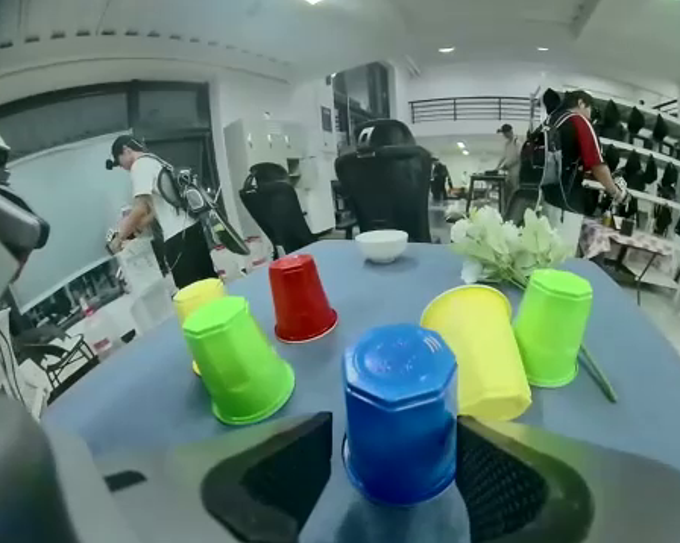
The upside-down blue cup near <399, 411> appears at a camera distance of 7 centimetres.
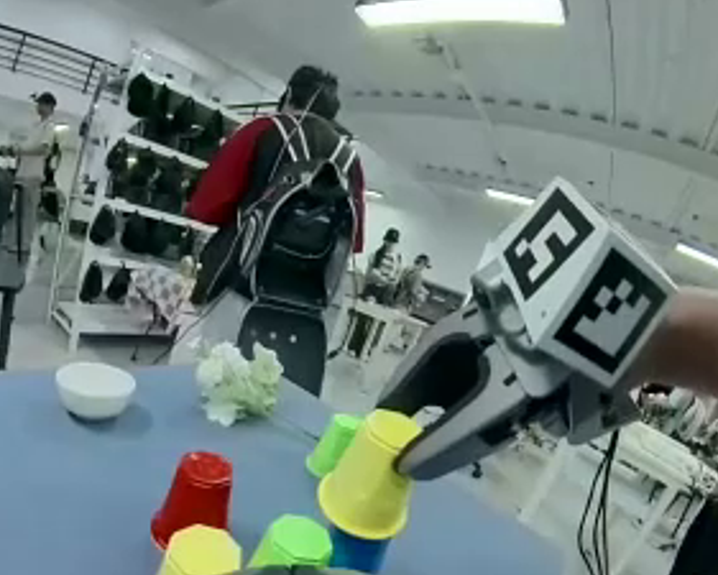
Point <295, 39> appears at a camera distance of 333 centimetres.
